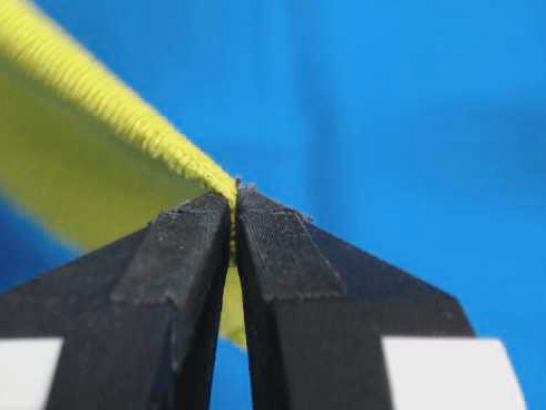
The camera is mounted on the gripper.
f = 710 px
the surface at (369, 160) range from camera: 32.3 cm
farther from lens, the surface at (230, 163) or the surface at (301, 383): The surface at (230, 163)
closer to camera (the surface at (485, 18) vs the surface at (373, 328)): The surface at (373, 328)
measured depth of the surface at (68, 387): 7.4 cm
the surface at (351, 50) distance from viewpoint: 33.9 cm
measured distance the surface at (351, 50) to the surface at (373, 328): 26.7 cm
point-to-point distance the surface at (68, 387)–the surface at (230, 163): 24.9 cm
